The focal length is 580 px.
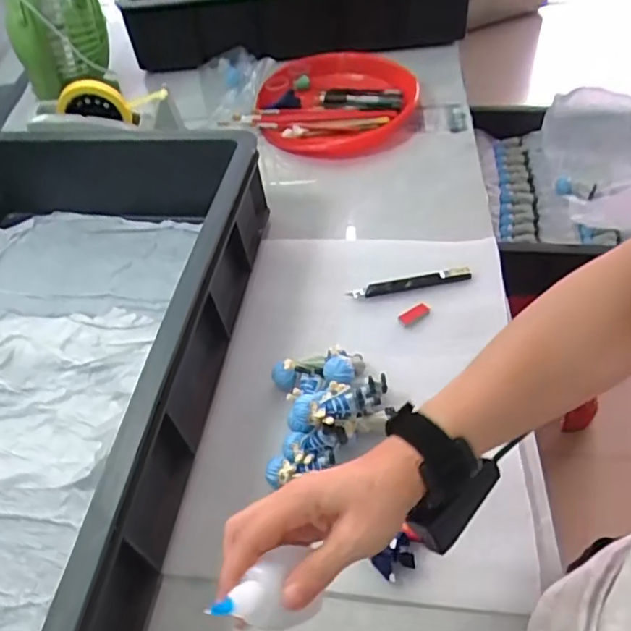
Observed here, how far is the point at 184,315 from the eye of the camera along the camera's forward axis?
529 millimetres

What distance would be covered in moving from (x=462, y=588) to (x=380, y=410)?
158mm

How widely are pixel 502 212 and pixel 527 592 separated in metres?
0.684

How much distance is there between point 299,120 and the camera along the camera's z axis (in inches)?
34.25

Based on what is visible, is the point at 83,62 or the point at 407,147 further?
the point at 83,62

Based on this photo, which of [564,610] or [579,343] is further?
[564,610]

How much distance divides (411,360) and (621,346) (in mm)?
258

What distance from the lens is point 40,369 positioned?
62.4cm

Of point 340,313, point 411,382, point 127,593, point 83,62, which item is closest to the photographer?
point 127,593

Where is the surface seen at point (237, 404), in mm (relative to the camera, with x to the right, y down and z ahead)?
(-78, 89, 580)

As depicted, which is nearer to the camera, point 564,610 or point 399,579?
point 564,610

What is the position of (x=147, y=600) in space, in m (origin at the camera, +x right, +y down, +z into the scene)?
(-0.135, 0.228, 0.464)

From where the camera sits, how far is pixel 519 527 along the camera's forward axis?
47.0 cm

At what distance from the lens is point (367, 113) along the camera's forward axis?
0.871m

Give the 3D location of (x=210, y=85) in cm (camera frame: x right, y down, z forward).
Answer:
(-18.8, -41.0, 103.5)

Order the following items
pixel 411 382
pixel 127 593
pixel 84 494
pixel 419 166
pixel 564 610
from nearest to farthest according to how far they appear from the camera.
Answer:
1. pixel 564 610
2. pixel 127 593
3. pixel 84 494
4. pixel 411 382
5. pixel 419 166

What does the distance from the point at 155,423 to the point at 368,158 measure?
501mm

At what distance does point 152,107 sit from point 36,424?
0.491m

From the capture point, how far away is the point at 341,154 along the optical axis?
82.4 cm

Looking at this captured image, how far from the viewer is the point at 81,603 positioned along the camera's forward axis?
0.364 metres

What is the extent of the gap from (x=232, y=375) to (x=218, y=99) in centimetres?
60.6

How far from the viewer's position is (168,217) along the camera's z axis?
2.528 feet

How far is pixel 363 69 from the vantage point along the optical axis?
3.135 ft
